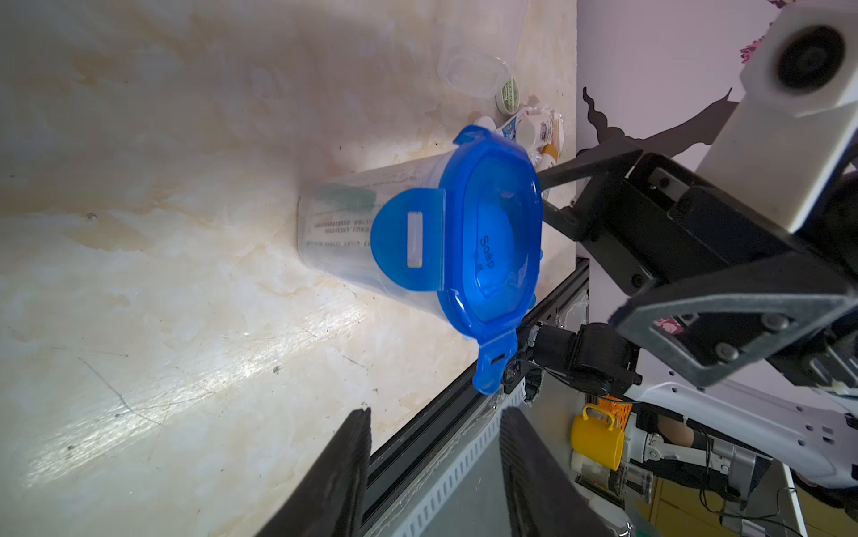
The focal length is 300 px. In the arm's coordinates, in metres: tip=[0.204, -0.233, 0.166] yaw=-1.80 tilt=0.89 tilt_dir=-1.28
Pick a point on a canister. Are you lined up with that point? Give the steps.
Canister: at (343, 232)
Going straight down, the gripper lands at: (262, 326)
Gap right in the picture ≈ 0.019 m
Gap up in the picture ≈ 0.058 m
Picture right, in the arm's axes = (cos(yaw), sin(yaw)) = (cos(-1.80), sin(-1.80)) = (-0.227, -0.974)
Picture up, in the arm's axes = (-sin(yaw), cos(yaw)) = (0.974, -0.227)
Move = gap right × picture right + gap up × picture up = 0.019 × (-0.227, -0.974) + 0.058 × (0.974, -0.227) = (0.052, -0.032) m
Goal = tip + move = (0.204, -0.233) + (0.052, -0.032) = (0.256, -0.265) m
Distance to move = √(0.052² + (-0.032)²) = 0.061 m
Lined up (within 0.02 m)? 0.061 ≥ 0.02, so no
